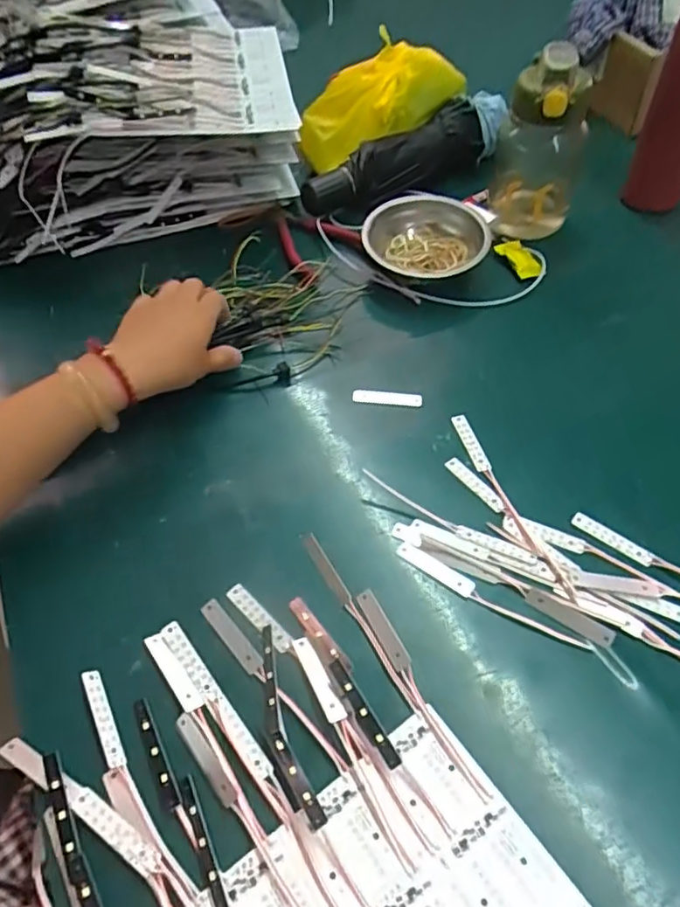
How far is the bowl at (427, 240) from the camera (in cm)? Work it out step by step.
Edge pixels: (361, 236), (492, 236)
Actual size ≈ 13.9 cm
Size in the image = 492 - 361 = 131 px
Focal length ≈ 600 px
Distance from the camera = focal length × actual size / size in the image = 600 × 13.9 / 131 = 63.7 cm
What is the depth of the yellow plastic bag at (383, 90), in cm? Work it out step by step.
Edge pixels: (299, 149), (441, 53)
Actual size ≈ 19.8 cm
Size in the image = √((441 - 299)² + (149 - 53)²) = 171 px
Distance from the camera = focal length × actual size / size in the image = 600 × 19.8 / 171 = 69.5 cm
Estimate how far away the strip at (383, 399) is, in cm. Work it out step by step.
Edge pixels: (352, 396), (422, 401)
Actual size ≈ 6.3 cm
Size in the image = √((422 - 352)² + (401 - 396)²) = 70 px
Distance from the camera = focal length × actual size / size in the image = 600 × 6.3 / 70 = 54.0 cm
